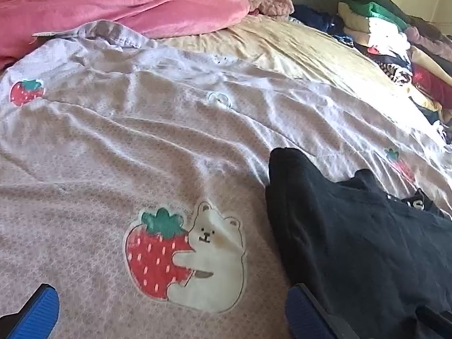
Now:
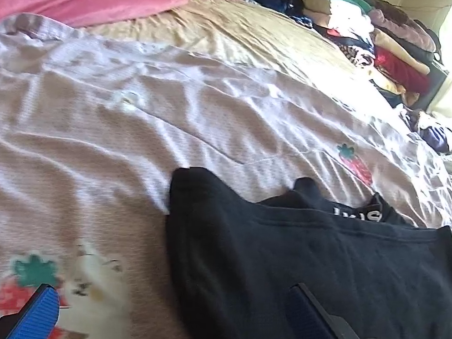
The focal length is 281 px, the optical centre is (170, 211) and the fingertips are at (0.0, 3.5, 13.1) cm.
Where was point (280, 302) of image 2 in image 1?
[354, 254]
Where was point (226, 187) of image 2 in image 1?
[312, 165]
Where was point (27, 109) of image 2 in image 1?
[131, 100]
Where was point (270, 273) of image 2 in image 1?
[346, 231]
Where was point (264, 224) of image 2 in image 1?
[338, 197]
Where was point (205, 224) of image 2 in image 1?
[299, 190]
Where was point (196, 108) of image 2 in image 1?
[275, 111]
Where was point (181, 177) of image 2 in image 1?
[278, 154]
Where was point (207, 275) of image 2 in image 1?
[301, 228]
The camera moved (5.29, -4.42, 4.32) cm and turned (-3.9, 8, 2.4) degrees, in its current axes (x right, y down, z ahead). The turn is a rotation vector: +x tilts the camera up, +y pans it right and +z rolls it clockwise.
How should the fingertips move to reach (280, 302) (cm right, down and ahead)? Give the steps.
Match in image 1: (354, 254)
Lens distortion: significant, but it mostly cancels in the depth
With the camera's turn undone = (354, 254) rotated by (3.9, -8, -2.4) degrees = (302, 226)
Shift in y = 226 - 302 = -76 px
Pixels from centre = 226 - 211 = 15 px
Depth = (focal length * move down - pixels from centre * move ahead) / shift = (281 * (-4.42) - 15 * 4.32) / (-76) = (-1242.02 - 64.8) / (-76) = -1306.82 / (-76) = 17.2 cm
Right of the camera ~ 7.4 cm
Down from the camera ~ 6.2 cm
From the fingertips = (right, down, depth) - fingertips = (7.4, 6.2, 17.2) - (0.0, 3.5, 13.1) = (7.4, 2.7, 4.1) cm
If I closed now, would that point be between the fingertips? no
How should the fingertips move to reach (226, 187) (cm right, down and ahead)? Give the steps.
Match in image 1: (312, 165)
Lens distortion: too large to triangulate
Depth by eye ~ 19.3 cm
Right of the camera = (x - centre x) * depth / focal length = (226 - 170) * 19.3 / 281 = 3.8 cm
Down from the camera = (y - centre y) * depth / focal length = (187 - 211) * 19.3 / 281 = -1.6 cm
From the fingertips = (right, down, depth) - fingertips = (3.8, -1.6, 19.3) - (0.0, 3.5, 13.1) = (3.8, -5.1, 6.2) cm
If I closed now, would that point be between the fingertips? no
